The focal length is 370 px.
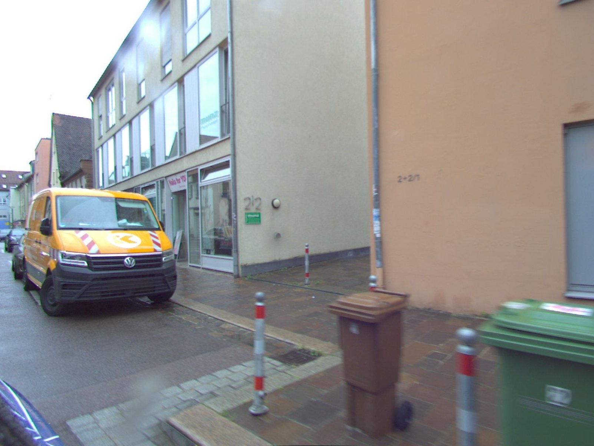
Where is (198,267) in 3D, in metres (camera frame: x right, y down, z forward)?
(-3.12, 1.36, 11.91)

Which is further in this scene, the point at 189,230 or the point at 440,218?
the point at 189,230

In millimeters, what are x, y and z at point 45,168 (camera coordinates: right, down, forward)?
(-30054, -6382, 45921)

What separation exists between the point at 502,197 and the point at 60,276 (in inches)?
270

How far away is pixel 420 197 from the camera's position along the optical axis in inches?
237

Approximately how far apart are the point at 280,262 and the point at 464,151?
6.13 m

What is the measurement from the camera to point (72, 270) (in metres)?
6.17

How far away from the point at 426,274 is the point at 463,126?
2342 millimetres

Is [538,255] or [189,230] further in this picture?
[189,230]

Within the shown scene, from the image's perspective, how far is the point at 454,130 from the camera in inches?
223

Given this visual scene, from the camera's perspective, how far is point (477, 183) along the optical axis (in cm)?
543

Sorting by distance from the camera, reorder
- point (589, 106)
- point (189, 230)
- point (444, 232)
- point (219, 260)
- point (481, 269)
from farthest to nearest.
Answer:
point (189, 230)
point (219, 260)
point (444, 232)
point (481, 269)
point (589, 106)

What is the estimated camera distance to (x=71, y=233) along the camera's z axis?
648 cm

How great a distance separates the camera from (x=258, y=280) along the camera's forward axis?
984 cm

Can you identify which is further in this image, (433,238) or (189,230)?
(189,230)

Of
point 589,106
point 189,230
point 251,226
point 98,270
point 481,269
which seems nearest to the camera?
point 589,106

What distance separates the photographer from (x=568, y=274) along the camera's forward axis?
4.71 m

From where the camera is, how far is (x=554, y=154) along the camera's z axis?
481 centimetres

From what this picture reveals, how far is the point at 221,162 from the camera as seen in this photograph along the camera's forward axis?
1049cm

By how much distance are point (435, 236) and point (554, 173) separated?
1.84m

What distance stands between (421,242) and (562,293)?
2033 mm

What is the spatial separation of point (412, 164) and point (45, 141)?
5181 cm

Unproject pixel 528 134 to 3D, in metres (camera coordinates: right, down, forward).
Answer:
(3.23, -1.20, 5.00)
